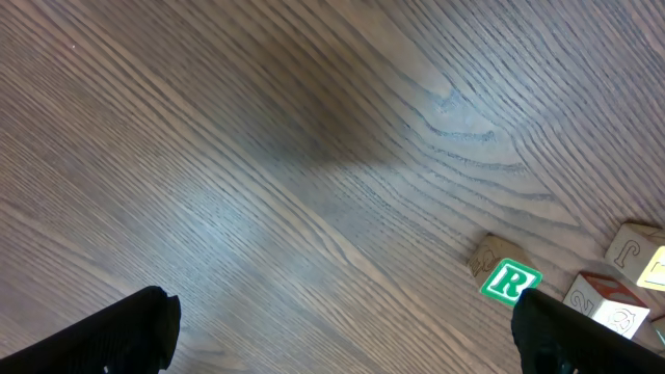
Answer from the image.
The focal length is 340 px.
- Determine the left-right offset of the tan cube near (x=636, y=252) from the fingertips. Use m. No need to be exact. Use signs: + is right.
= 0.19
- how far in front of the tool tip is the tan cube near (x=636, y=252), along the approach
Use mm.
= 101
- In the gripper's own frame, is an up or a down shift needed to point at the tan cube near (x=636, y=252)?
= down
